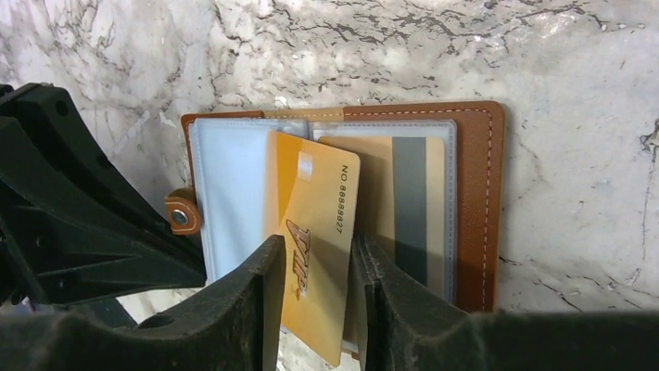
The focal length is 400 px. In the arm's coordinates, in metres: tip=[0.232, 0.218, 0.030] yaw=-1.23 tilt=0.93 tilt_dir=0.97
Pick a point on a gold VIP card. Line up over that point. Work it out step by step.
Gold VIP card: at (311, 171)
Spot straight below the gripper: (327, 239)
Offset right in the picture ≈ -0.008 m
Offset up in the picture ≈ 0.025 m
Picture right, in the arm's axes = (cos(yaw), sin(yaw)) = (cos(-1.23), sin(-1.23)) = (0.334, -0.942)
Picture up, in the arm's axes = (-sin(yaw), cos(yaw)) = (0.942, 0.334)
Move = offset right × picture right + offset up × picture up = -0.008 × (0.334, -0.942) + 0.025 × (0.942, 0.334) = (0.021, 0.016) m
Goal = tip + move = (0.232, 0.218) + (0.021, 0.016) = (0.253, 0.234) m
Length of the move = √(0.021² + 0.016²) = 0.026 m
Lined up before the move (within 0.02 m)? 0.026 ≥ 0.02, so no
